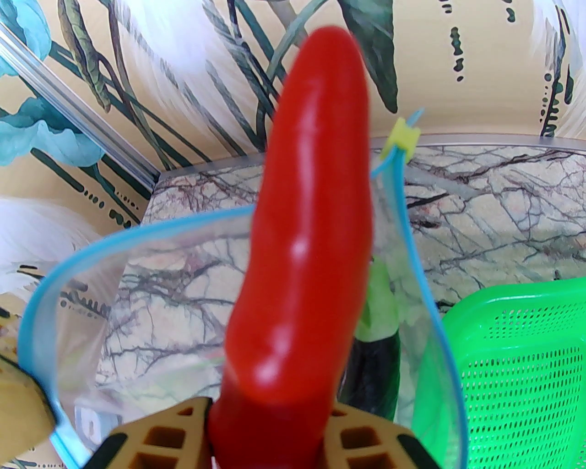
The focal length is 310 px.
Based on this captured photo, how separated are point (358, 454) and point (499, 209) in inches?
13.92

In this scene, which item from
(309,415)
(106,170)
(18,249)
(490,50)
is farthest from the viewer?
(106,170)

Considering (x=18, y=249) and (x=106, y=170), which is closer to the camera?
(x=18, y=249)

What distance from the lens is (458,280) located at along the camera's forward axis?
277 millimetres

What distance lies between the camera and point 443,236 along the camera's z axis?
30.6 centimetres

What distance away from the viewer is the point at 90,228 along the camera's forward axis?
54.4cm

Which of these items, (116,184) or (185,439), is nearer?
(185,439)

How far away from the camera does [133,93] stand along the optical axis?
441mm

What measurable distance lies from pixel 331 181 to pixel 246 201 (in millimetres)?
410

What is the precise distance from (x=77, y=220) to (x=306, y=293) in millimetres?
590

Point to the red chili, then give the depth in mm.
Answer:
(307,229), 60 mm

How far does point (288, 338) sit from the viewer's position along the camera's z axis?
5.9cm

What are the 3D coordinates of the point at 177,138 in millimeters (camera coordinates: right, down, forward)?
(-163, -185, 540)

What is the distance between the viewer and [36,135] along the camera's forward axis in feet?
1.37

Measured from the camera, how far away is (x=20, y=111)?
0.38 m

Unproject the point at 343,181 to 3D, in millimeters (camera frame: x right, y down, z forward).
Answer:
(16, -12, 62)

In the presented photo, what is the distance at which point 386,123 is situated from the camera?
39.8 centimetres

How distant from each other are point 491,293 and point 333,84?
206mm
